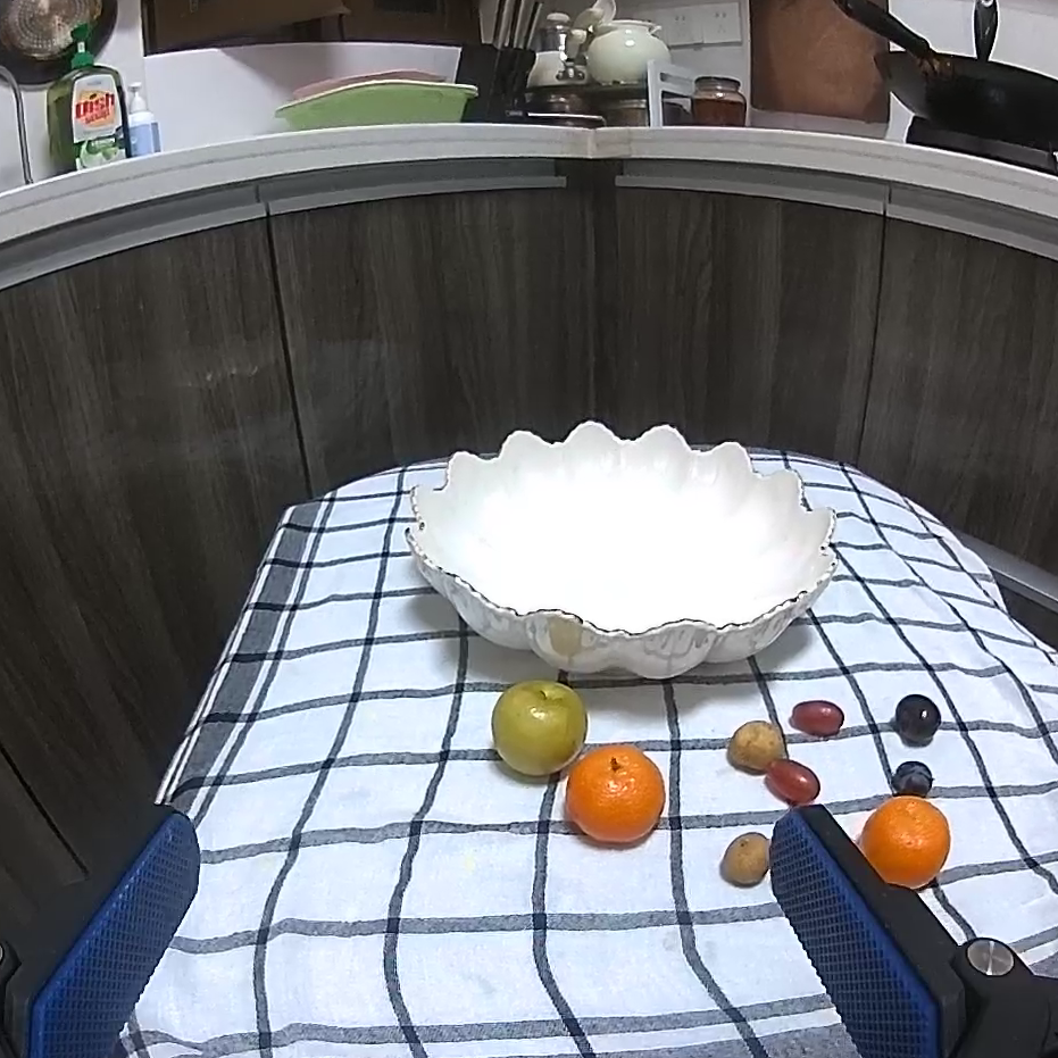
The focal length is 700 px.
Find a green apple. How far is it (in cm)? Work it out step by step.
Position in the image: (539, 718)
Opposite edges: (539, 680), (539, 776)
Size in pixels = 776 − 680 = 96 px
Physical size ≈ 4.7 cm
Depth = focal length × physical size / size in pixels = 700 × 4.7 / 96 = 34.3 cm
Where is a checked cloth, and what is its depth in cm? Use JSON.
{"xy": [438, 1057], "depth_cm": 22.7}
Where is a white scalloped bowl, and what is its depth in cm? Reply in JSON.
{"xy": [709, 554], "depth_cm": 50.6}
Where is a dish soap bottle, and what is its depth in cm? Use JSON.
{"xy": [84, 113], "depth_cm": 65.2}
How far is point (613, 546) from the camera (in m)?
0.53
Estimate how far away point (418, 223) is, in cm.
63.8
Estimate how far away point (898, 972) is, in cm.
6.5
